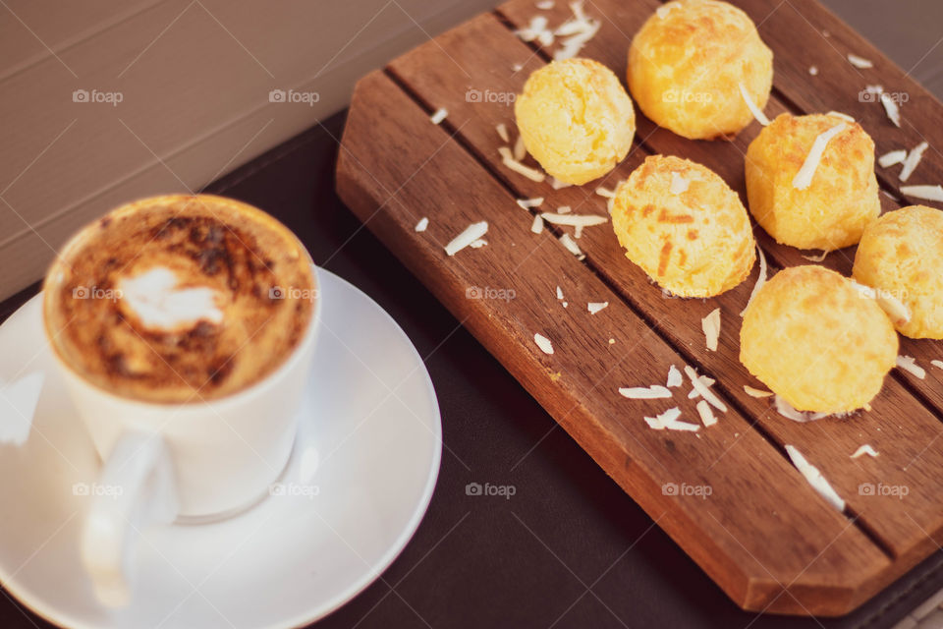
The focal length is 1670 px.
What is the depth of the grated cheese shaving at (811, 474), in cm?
51.0
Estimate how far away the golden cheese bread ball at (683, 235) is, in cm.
53.4
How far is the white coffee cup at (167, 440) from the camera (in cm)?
45.2
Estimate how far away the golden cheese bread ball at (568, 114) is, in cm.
55.1
